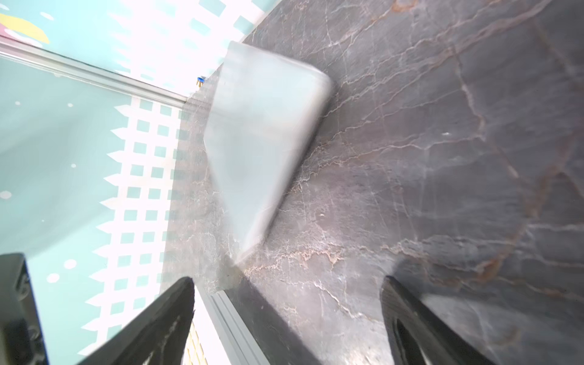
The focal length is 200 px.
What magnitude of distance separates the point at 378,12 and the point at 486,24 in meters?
0.06

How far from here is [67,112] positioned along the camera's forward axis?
49.6 centimetres

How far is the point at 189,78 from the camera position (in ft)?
1.66

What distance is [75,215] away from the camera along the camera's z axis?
0.51 m

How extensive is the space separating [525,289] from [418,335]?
0.123 feet

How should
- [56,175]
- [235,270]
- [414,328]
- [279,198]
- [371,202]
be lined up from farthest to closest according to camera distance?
[56,175]
[235,270]
[279,198]
[371,202]
[414,328]

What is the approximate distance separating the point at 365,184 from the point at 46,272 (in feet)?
2.44

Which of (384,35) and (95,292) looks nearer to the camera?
(384,35)

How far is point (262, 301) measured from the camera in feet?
0.59

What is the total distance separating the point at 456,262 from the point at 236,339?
6.88 inches

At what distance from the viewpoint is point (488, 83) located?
7.8cm

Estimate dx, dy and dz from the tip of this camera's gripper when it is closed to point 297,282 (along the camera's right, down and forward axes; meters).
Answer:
(0.007, 0.021, 0.053)

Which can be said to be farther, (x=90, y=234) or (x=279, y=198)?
(x=90, y=234)

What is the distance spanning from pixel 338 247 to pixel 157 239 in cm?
66.8

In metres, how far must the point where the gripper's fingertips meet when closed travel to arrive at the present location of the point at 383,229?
0.06

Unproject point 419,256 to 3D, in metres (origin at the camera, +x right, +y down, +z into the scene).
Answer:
(0.059, 0.033, 0.090)

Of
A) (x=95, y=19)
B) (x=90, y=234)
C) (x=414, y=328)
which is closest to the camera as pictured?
(x=414, y=328)

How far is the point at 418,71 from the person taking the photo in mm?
98

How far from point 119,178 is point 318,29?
63.9cm

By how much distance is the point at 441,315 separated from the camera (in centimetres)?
8.2

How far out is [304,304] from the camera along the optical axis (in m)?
0.14

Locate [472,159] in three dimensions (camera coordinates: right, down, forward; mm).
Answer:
(73, -6, 80)

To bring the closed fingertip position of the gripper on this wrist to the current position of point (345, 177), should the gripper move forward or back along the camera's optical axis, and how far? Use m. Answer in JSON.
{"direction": "forward", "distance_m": 0.030}

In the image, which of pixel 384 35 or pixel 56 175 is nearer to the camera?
pixel 384 35

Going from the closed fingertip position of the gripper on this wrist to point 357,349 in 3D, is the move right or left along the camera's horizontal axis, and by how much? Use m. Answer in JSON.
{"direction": "right", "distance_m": 0.037}

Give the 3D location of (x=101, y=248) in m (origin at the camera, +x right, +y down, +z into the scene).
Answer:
(-0.494, 0.177, 0.541)

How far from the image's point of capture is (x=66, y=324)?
50.6cm
